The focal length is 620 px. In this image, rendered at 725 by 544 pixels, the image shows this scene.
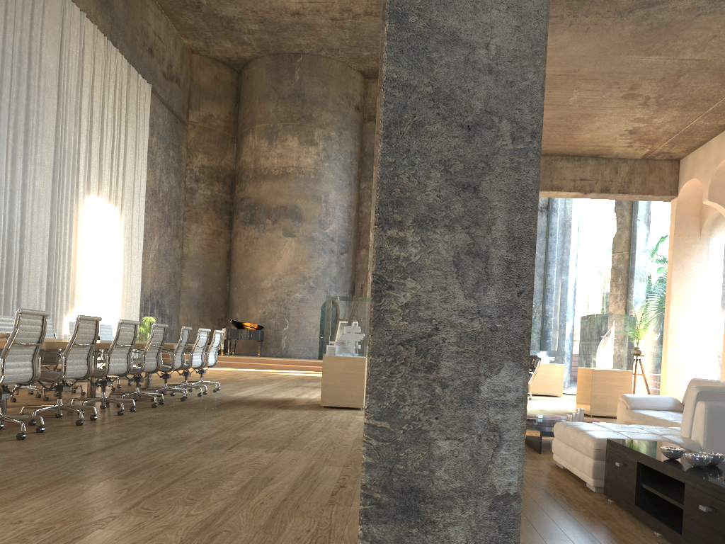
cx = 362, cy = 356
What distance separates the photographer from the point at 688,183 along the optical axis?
8903mm

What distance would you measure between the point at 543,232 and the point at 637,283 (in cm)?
1190

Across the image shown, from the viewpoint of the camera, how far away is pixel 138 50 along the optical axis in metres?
18.8

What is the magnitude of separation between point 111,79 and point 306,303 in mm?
9600

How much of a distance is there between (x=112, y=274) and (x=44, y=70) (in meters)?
5.51

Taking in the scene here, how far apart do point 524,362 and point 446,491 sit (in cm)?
42

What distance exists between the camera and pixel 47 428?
546 cm

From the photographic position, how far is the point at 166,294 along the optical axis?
72.3 feet

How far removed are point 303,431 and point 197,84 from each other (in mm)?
21284

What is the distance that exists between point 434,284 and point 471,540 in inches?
28.1

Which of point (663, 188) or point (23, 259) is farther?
point (23, 259)

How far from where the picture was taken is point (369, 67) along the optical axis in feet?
78.0

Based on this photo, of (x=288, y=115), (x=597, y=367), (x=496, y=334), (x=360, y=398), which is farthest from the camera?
(x=597, y=367)

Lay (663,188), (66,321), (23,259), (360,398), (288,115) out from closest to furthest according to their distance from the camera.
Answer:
(360,398)
(663,188)
(23,259)
(66,321)
(288,115)

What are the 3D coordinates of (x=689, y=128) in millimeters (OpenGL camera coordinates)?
(4147, 2887, -7897)

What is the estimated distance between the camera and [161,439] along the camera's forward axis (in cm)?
521

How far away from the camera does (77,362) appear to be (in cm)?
592

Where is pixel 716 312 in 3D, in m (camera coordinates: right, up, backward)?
(15.73, 1.96, -27.62)

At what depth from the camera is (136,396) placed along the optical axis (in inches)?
302

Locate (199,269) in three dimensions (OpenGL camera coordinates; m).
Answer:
(-6.23, 3.31, -23.77)

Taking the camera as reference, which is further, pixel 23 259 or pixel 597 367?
pixel 597 367

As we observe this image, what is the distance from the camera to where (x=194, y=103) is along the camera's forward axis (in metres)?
23.4

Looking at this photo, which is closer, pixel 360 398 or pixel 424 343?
pixel 424 343
